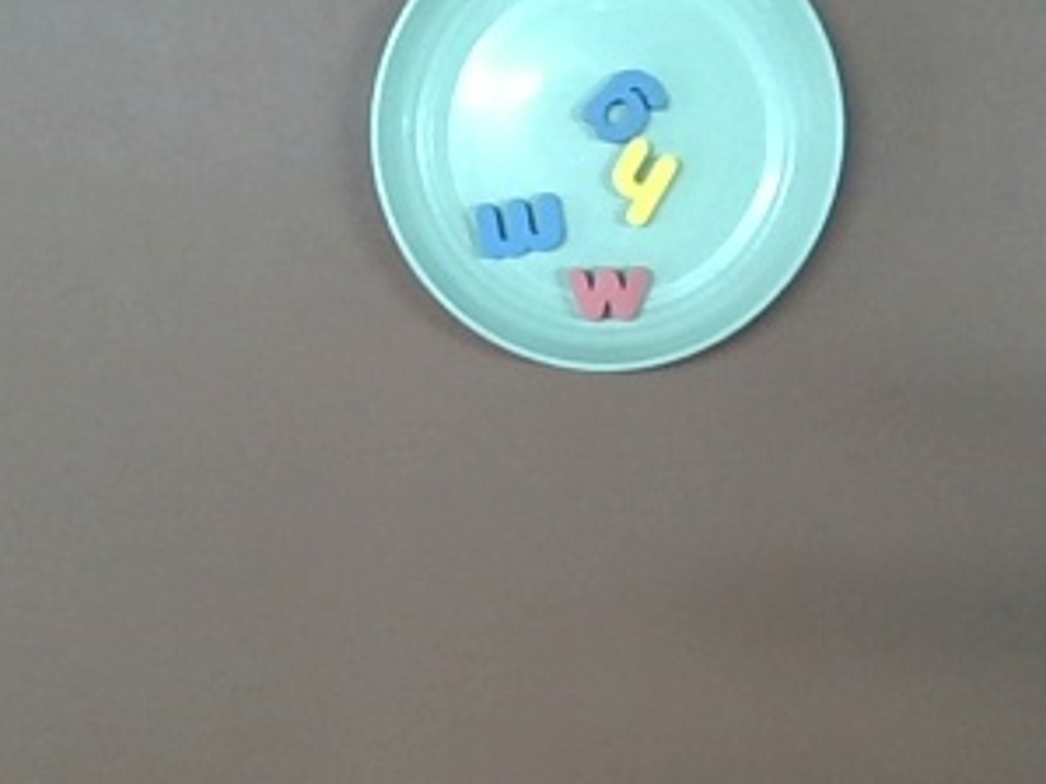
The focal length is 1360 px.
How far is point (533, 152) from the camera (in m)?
0.59
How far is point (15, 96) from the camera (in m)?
0.60
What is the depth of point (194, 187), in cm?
60.9
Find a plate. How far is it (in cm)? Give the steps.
Location: (606, 106)
Edges: (372, 129), (841, 129)
Span in pixels = 841 − 372 = 469 px
Physical span ≈ 19.9 cm
Depth = focal length × physical span ÷ span in pixels = 1360 × 19.9 ÷ 469 = 57.7 cm
